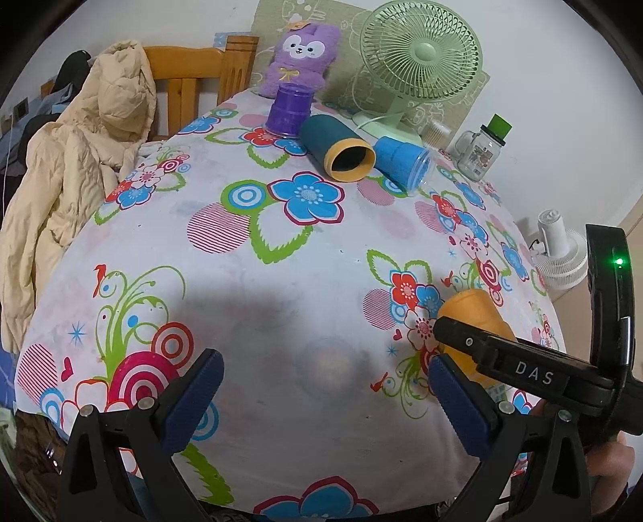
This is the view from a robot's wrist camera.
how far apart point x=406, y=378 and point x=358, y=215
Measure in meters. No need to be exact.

0.18 m.

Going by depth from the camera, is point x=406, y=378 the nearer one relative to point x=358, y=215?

Yes.

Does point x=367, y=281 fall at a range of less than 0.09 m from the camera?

No.

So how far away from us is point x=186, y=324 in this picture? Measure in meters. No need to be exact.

0.15 m.

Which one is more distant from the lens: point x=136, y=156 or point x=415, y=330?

Point x=136, y=156.

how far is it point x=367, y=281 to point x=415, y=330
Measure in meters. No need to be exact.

0.06 m.

